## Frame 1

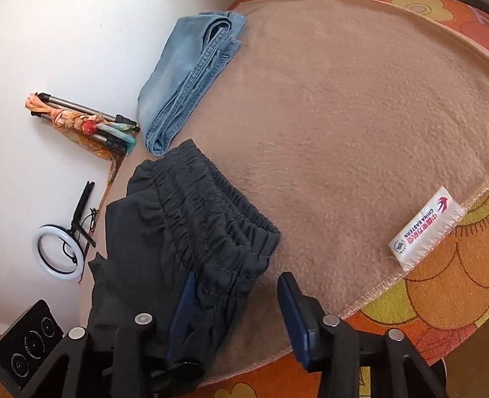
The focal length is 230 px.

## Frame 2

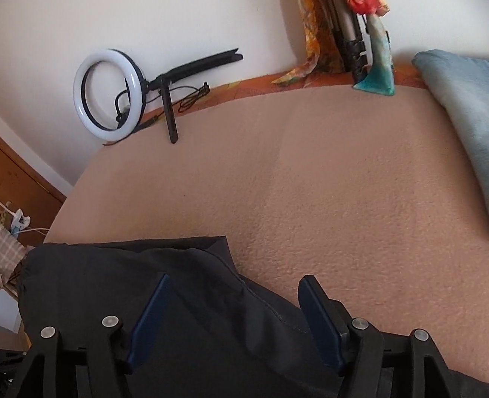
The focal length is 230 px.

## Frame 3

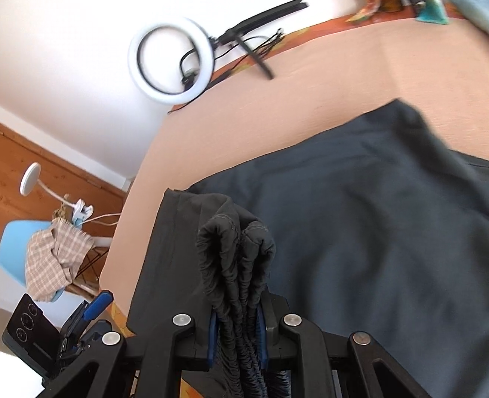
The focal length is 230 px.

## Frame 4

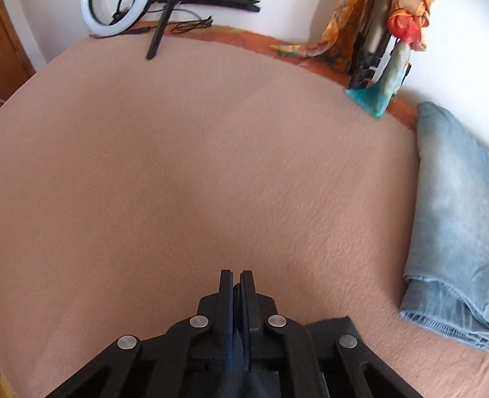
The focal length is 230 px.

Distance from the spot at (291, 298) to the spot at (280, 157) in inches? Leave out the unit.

4.6

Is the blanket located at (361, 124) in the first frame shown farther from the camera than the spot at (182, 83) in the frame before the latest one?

nope

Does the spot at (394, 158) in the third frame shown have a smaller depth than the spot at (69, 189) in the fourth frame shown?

yep

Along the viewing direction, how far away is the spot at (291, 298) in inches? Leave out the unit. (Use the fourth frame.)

5.8

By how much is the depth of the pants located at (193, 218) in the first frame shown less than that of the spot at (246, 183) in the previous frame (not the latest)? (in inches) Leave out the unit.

3.2

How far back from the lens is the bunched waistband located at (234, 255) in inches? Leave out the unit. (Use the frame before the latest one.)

3.2

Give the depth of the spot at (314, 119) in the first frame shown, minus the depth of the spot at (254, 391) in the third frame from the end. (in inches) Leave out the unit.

1.8

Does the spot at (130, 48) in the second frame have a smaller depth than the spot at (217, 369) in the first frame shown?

nope

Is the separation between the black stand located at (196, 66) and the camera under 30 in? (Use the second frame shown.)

yep

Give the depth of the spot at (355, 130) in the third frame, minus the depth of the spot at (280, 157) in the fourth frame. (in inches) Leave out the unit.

-1.3

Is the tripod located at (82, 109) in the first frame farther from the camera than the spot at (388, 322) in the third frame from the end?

yep

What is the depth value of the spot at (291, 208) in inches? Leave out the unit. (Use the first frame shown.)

5.7

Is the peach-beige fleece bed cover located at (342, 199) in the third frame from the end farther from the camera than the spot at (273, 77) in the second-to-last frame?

nope

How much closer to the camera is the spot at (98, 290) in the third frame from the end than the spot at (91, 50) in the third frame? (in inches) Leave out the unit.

9.1

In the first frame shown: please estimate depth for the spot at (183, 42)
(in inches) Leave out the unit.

13.4

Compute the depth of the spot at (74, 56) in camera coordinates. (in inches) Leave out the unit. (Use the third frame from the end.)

15.2

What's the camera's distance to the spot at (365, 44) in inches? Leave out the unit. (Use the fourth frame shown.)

7.7

